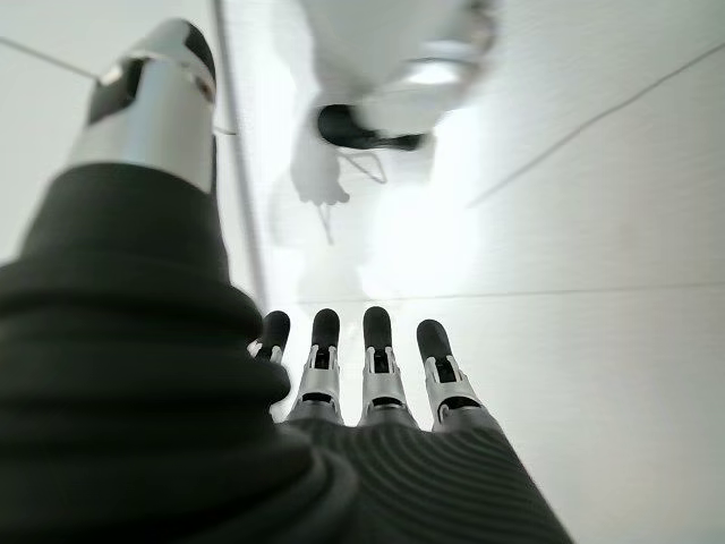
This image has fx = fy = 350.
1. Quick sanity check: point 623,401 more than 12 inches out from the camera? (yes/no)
yes
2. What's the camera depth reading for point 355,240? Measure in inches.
The camera is 24.0 inches from point 355,240.
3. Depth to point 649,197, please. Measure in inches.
Roughly 22.9 inches.
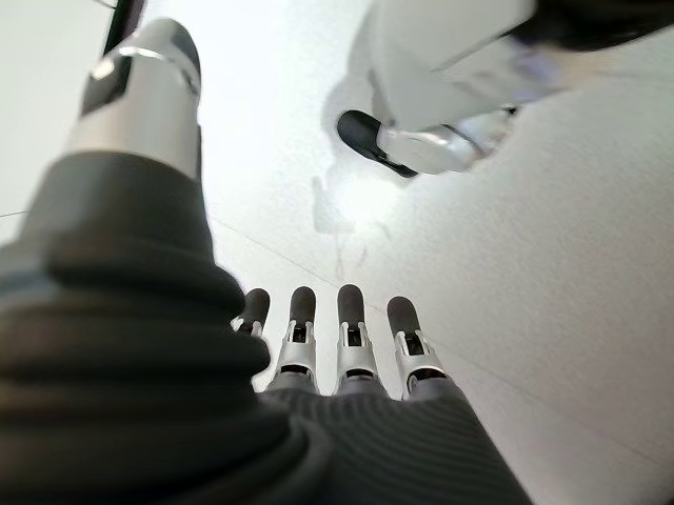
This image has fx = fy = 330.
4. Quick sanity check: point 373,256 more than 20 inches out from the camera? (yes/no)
yes
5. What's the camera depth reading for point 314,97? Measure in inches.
The camera is 25.2 inches from point 314,97.
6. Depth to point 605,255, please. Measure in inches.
Roughly 25.4 inches.
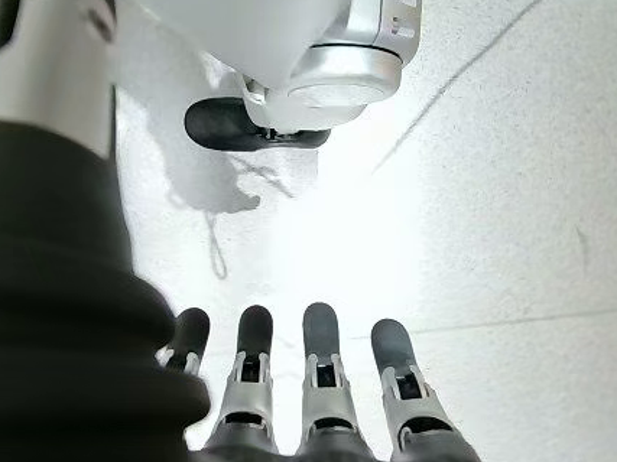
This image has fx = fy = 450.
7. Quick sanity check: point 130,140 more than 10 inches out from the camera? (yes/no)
yes
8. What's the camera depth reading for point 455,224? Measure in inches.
The camera is 24.1 inches from point 455,224.
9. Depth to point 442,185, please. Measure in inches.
Roughly 23.9 inches.
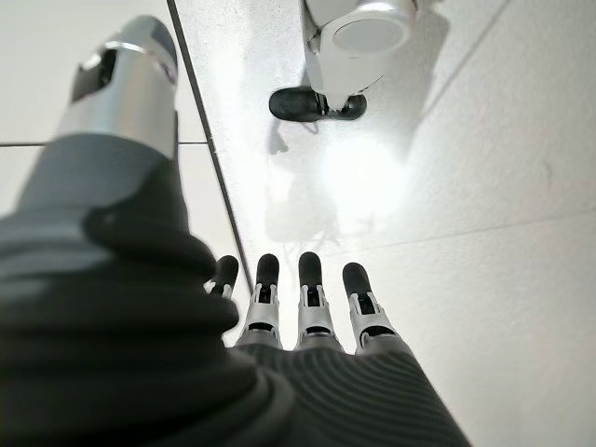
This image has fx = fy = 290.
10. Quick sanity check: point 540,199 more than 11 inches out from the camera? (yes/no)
yes
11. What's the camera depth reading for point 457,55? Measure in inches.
The camera is 21.0 inches from point 457,55.
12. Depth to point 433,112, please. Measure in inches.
Roughly 21.9 inches.
